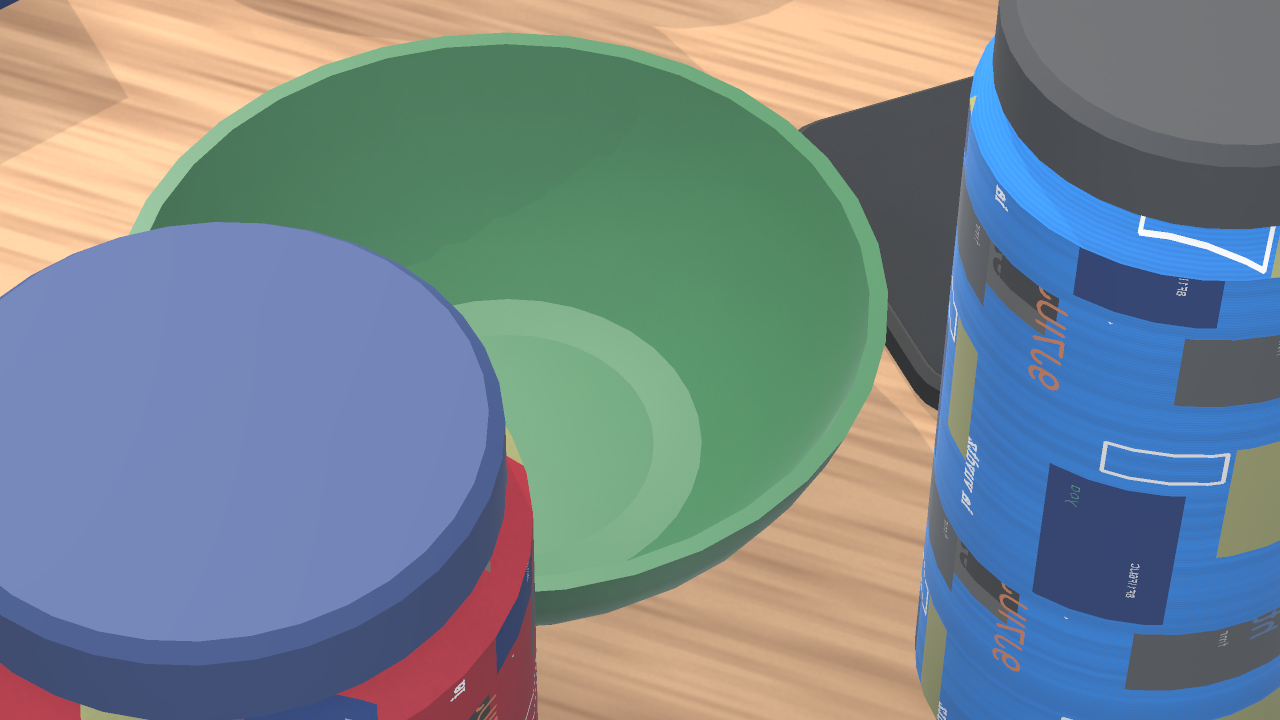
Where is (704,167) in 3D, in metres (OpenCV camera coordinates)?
(0.011, -0.033, 0.615)

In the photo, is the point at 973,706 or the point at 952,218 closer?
the point at 973,706

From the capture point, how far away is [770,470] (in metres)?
0.582

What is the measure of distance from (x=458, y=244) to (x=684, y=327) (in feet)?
0.141

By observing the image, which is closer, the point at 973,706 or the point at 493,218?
the point at 973,706

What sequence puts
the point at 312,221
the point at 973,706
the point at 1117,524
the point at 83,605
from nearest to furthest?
the point at 83,605, the point at 1117,524, the point at 973,706, the point at 312,221

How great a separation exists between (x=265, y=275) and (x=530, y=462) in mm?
147

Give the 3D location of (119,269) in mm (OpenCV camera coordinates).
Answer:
(-67, -12, 460)

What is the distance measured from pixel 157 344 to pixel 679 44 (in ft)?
0.799

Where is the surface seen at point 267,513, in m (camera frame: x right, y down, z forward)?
(-0.045, 0.019, 0.432)

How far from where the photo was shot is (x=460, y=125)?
623mm

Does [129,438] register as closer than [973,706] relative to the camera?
Yes

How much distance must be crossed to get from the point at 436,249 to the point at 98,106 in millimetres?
81

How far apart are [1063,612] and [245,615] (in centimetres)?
14.5

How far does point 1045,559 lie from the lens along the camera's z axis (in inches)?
20.18

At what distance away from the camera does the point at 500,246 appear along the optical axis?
0.627 meters

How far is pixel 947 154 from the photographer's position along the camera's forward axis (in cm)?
64.6

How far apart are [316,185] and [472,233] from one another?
0.029 meters

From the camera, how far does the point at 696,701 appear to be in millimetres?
572

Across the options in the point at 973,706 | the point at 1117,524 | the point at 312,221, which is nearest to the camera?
the point at 1117,524

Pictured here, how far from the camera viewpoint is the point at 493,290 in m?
0.626

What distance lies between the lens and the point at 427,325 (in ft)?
1.489

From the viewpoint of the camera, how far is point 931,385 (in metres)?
0.610
